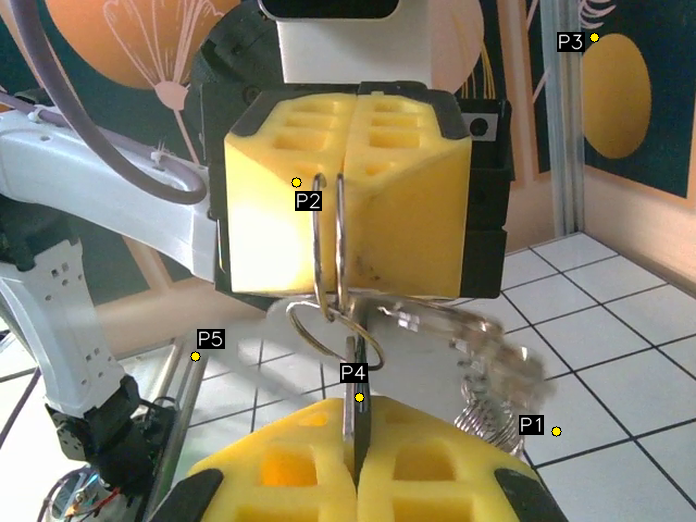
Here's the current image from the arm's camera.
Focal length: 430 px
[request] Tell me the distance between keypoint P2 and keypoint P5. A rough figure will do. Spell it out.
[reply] seventy-six centimetres
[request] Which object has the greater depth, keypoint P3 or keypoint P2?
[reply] keypoint P3
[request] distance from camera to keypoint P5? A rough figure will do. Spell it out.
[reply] seventy-six centimetres
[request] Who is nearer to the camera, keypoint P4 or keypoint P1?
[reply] keypoint P4
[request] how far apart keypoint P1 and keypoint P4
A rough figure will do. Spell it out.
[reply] forty-five centimetres
